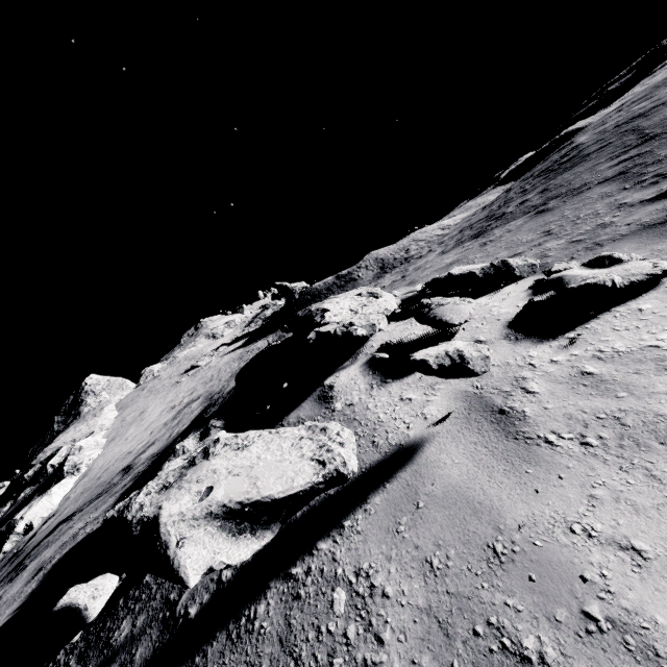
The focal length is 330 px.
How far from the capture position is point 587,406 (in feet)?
7.61

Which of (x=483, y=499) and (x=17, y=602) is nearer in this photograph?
(x=483, y=499)

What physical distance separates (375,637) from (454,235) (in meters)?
21.0

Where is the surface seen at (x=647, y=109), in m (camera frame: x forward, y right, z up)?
(11.77, 11.09, 7.89)

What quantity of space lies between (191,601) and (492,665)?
8.41 ft

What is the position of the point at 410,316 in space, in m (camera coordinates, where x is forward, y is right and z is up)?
(6.19, 1.42, 0.32)

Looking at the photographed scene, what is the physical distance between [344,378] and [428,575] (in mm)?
2947

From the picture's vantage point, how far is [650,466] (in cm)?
177

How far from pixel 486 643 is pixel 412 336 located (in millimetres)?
3774

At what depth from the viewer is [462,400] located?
3031 millimetres

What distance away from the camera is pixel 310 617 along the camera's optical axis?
2115 millimetres

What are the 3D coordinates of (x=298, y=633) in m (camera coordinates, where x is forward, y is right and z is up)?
(2.08, -0.22, -1.87)

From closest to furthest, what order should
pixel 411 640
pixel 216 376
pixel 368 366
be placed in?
pixel 411 640 → pixel 368 366 → pixel 216 376

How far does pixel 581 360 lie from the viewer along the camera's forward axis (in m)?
2.79

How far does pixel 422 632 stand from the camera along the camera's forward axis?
1693 millimetres

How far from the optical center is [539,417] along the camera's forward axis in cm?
243

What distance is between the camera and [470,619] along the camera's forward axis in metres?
1.62

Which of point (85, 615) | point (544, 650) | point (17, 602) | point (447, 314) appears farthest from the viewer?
point (17, 602)

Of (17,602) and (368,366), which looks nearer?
(368,366)

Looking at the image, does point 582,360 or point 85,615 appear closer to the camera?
point 85,615

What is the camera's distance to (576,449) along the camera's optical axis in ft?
6.77

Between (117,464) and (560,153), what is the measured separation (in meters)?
30.2

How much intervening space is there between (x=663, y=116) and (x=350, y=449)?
45.8ft
